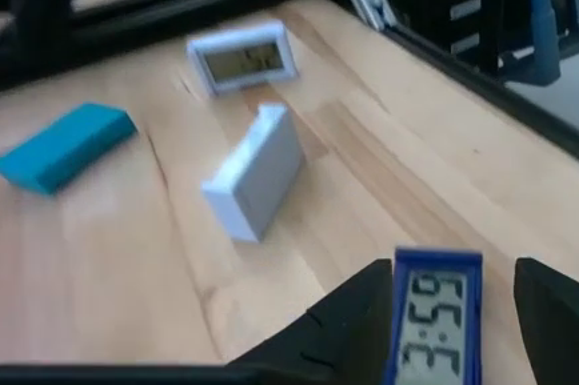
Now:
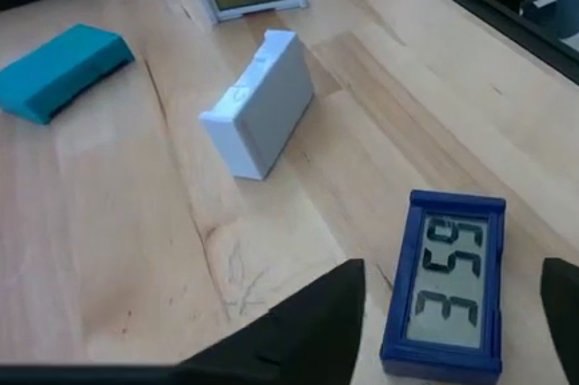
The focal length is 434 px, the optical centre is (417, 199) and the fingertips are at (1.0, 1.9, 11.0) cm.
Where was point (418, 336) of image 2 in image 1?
out of view
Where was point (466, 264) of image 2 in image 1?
[448, 315]
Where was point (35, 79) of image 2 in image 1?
[44, 155]
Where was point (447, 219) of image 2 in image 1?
[429, 273]
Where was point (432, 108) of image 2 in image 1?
[415, 168]
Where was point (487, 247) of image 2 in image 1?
[467, 298]
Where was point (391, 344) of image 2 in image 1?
out of view
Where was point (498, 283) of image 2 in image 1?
[478, 332]
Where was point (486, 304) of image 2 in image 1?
[467, 353]
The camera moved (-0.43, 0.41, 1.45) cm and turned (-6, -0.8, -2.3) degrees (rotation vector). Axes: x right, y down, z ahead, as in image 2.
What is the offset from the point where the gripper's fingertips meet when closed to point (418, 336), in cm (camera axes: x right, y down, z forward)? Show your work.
Match in image 1: out of view, so can't triangulate
Estimated depth ≈ 12.8 cm
Right of the camera = (x - centre x) × depth / focal length = (418 - 417) × 12.8 / 434 = 0.0 cm
Down from the camera = (y - centre y) × depth / focal length = (336 - 199) × 12.8 / 434 = 4.0 cm
Offset = (right, down, depth) - fingertips = (0.0, 4.0, 12.8) - (1.0, 1.9, 11.0) = (-1.0, 2.1, 1.8) cm
Is that point where the fingertips would close? no
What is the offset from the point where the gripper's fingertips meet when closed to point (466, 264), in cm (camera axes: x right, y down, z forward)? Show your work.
Match in image 1: (448, 315)
Lens distortion: small
Without the rotation = (448, 315) rotated by (6, 0.8, 2.3) degrees = (450, 269)
Parallax in x = 450 - 466 = -16 px
Pixels from centre = 450 - 417 = 33 px
Depth = (focal length × move right - pixels from centre × move ahead) / parallax = (434 × (-0.43) - 33 × 1.45) / (-16) = (-186.62 - 47.85) / (-16) = -234.47 / (-16) = 14.7 cm
Right of the camera = (x - centre x) × depth / focal length = (466 - 417) × 14.7 / 434 = 1.7 cm
Down from the camera = (y - centre y) × depth / focal length = (264 - 199) × 14.7 / 434 = 2.2 cm
Offset = (right, down, depth) - fingertips = (1.7, 2.2, 14.7) - (1.0, 1.9, 11.0) = (0.7, 0.3, 3.7) cm
Is that point where the fingertips would close? no
